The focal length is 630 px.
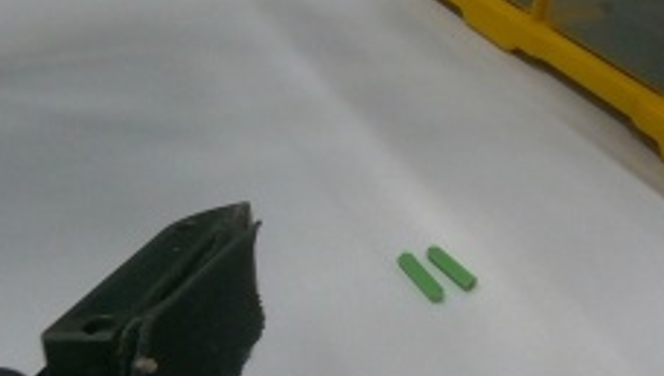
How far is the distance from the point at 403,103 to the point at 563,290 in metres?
0.15

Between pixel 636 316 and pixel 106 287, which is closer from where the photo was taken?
pixel 106 287

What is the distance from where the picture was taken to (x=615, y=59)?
343 mm

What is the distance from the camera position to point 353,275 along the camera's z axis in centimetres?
25.3

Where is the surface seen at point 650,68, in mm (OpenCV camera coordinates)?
(172, -65, 321)

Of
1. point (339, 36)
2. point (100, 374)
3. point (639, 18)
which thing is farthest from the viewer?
point (339, 36)

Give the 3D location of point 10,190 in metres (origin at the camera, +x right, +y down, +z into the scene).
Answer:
(-0.138, 0.002, 0.301)

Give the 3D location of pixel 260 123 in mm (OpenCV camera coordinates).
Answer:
(-36, -33, 343)

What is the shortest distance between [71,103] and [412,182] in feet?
0.62

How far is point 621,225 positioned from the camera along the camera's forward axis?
0.27 m

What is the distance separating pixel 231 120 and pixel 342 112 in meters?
0.06

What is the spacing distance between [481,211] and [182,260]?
21.4 cm

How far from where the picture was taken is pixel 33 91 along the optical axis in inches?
14.56

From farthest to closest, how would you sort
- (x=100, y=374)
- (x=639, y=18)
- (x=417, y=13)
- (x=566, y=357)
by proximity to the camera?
(x=417, y=13) > (x=639, y=18) > (x=566, y=357) > (x=100, y=374)

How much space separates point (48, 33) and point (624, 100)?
349 mm

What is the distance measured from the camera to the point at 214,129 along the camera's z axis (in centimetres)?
33.9

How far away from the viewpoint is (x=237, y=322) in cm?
9.6

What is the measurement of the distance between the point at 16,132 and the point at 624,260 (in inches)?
11.64

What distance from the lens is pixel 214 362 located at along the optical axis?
8.9cm

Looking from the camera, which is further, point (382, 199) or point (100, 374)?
point (382, 199)

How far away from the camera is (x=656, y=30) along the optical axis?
1.020ft

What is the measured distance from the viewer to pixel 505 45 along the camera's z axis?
413mm

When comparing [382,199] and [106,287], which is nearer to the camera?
[106,287]
